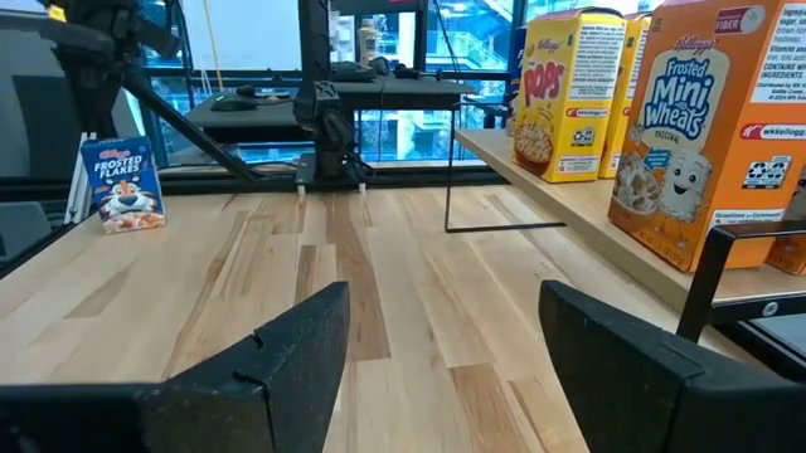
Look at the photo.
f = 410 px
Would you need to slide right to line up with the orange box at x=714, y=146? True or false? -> true
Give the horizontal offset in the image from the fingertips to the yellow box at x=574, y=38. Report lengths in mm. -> 103 mm to the right
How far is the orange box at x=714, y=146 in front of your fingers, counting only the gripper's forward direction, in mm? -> 84 mm
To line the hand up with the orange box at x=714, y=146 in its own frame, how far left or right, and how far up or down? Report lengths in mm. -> 124 mm to the right / 26 mm up
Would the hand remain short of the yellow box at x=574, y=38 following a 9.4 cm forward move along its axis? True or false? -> true
